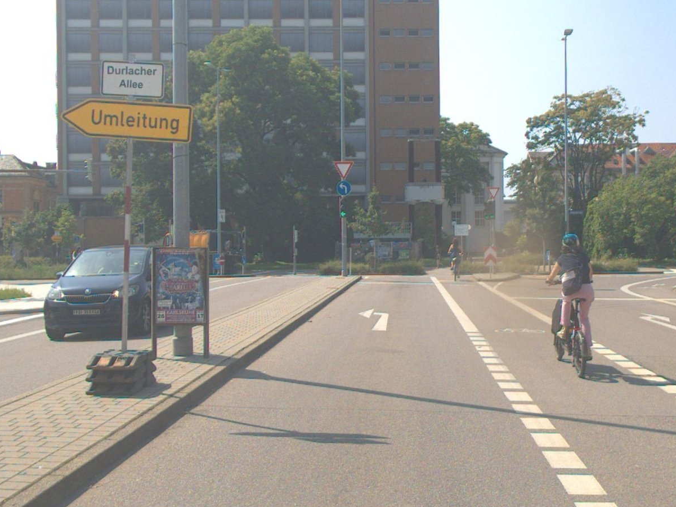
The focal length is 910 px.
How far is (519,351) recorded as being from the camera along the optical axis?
506 inches

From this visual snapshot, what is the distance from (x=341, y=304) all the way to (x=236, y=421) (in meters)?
14.0

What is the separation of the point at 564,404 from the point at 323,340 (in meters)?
6.02

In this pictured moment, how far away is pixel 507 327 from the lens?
16.6 metres

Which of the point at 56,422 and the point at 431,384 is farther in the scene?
the point at 431,384

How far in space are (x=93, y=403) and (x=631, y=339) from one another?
377 inches

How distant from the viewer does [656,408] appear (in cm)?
845

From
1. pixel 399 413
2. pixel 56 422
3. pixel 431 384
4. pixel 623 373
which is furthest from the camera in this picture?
pixel 623 373

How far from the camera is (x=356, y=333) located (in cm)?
1506

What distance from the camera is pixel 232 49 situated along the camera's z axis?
7669 centimetres

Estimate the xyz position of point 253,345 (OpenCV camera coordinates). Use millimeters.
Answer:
(-1139, 1176, 12370)

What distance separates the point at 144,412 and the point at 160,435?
38 cm

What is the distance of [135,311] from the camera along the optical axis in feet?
50.4

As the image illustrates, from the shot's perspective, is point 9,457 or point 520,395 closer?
point 9,457

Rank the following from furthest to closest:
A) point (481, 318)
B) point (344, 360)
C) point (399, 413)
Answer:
point (481, 318)
point (344, 360)
point (399, 413)

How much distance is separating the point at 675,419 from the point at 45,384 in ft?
21.2

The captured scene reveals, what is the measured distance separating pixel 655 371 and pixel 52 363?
297 inches

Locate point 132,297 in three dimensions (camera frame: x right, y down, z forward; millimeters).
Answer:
(-3382, 697, 15351)

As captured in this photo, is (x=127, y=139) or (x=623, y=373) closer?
(x=127, y=139)

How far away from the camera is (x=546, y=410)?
27.8ft

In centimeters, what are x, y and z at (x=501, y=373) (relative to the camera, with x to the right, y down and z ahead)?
(196, 137, 1078)

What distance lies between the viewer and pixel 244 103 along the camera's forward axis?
247 feet

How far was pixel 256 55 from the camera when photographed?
77.7 metres
